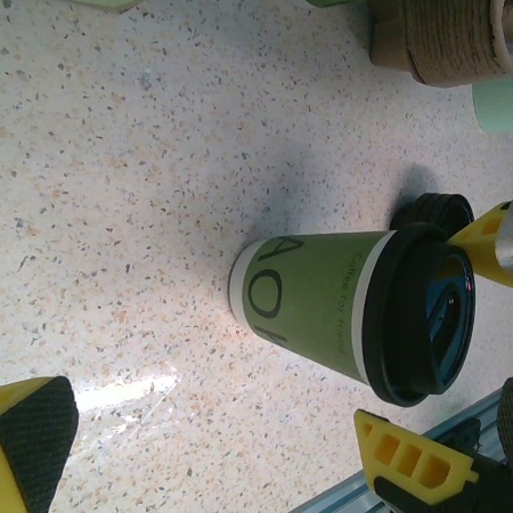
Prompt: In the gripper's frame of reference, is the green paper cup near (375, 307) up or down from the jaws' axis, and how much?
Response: down 38 millimetres

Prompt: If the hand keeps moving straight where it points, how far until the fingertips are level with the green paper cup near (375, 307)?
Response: roughly 88 millimetres

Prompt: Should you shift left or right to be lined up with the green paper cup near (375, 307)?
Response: right

